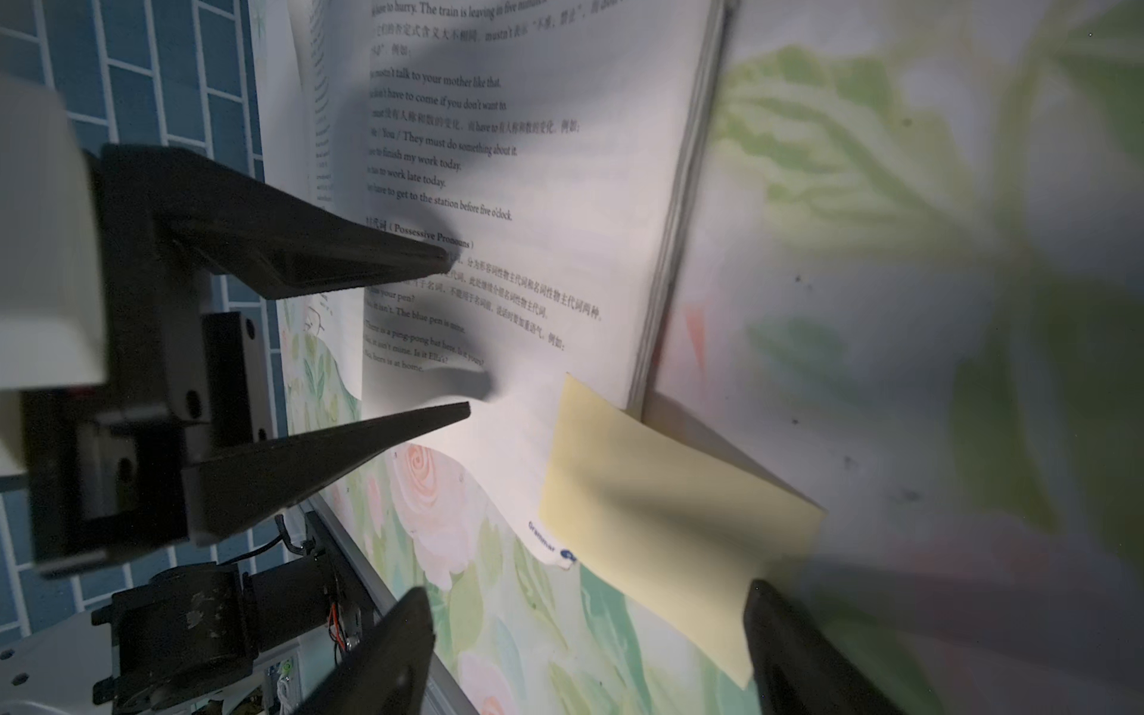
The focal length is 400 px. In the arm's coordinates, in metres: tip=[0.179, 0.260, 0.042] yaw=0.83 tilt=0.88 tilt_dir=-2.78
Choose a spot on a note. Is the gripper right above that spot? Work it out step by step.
Note: at (680, 503)
Going straight down, the gripper lands at: (657, 549)
Error right in the picture ≈ 0.006 m
Error up in the picture ≈ 0.015 m
Picture right, in the arm's axes = (cos(yaw), sin(yaw)) = (cos(0.83), sin(0.83)) = (0.675, 0.738)
Picture up, in the arm's axes = (-sin(yaw), cos(yaw)) = (-0.738, 0.675)
Move = error right · picture right + error up · picture up = 0.006 · (0.675, 0.738) + 0.015 · (-0.738, 0.675) = (-0.007, 0.015) m
New position = tip + move = (0.179, 0.260) + (-0.007, 0.015) = (0.172, 0.275) m
Distance to move = √((-0.007)² + 0.015²) = 0.017 m
Lined up (within 0.02 m)? 0.017 < 0.02, so yes
